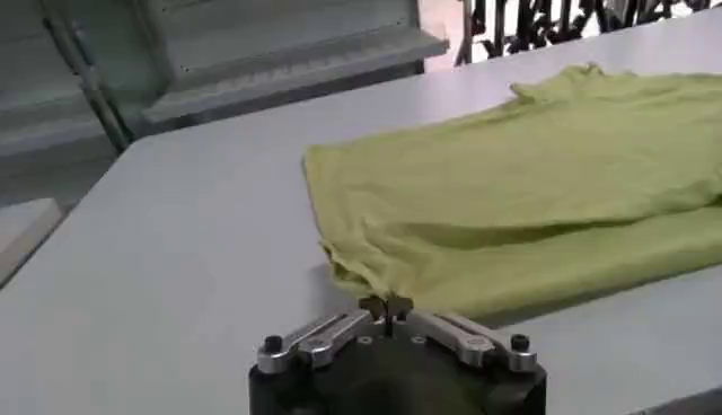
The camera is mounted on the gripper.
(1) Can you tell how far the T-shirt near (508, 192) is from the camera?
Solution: 0.331m
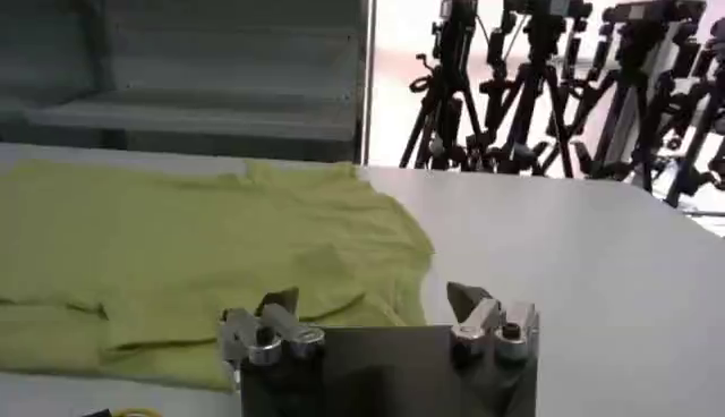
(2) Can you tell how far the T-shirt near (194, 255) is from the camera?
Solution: 0.324m
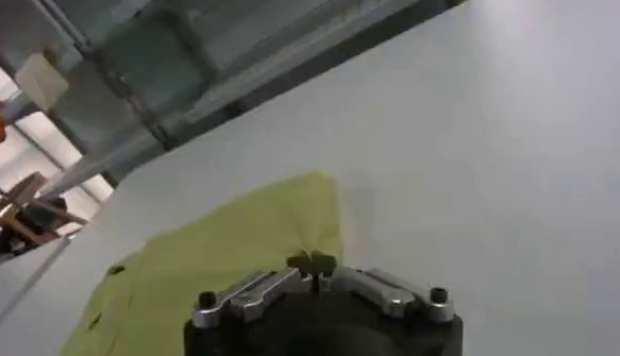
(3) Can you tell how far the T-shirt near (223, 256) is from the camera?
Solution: 0.275m
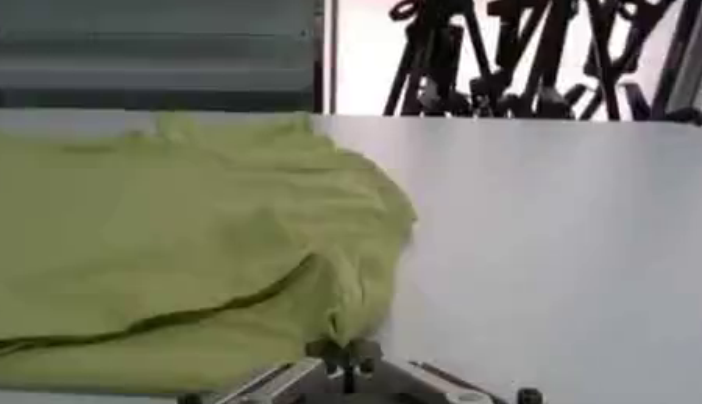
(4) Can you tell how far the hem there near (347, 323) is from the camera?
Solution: 0.235m
